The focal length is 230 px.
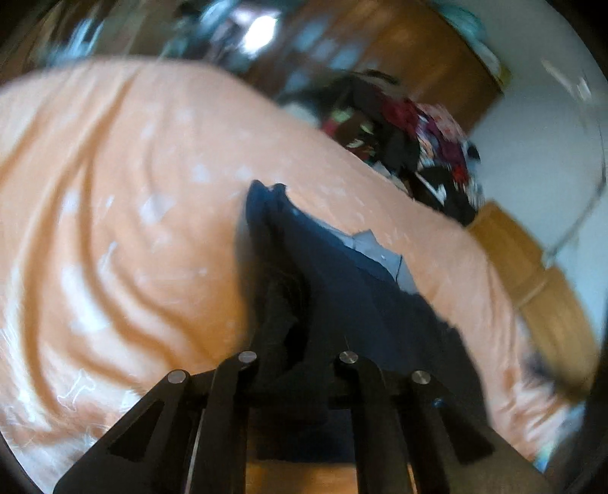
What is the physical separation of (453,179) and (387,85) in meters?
0.774

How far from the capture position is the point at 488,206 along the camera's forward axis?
4.006 feet

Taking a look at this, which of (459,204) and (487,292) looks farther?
(459,204)

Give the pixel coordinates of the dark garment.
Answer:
[342,274]

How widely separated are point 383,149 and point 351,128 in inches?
9.79

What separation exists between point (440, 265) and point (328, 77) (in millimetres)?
1238

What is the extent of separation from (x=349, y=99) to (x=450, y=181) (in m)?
0.854

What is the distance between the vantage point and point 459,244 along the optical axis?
936mm

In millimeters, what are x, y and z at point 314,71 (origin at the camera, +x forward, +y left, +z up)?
(1323, -96, 1308)

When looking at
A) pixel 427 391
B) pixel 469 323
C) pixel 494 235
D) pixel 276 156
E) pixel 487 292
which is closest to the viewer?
pixel 427 391

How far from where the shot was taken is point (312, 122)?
127.9 centimetres

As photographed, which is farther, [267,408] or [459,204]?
[459,204]

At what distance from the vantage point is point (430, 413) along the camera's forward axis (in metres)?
0.052

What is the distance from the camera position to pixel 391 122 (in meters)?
1.167

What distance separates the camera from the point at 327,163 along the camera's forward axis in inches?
21.27

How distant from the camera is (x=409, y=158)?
127.3cm

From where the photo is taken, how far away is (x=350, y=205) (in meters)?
0.438

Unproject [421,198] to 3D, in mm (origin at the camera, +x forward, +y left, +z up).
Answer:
(1295, -751, 330)

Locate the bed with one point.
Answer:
(114, 190)
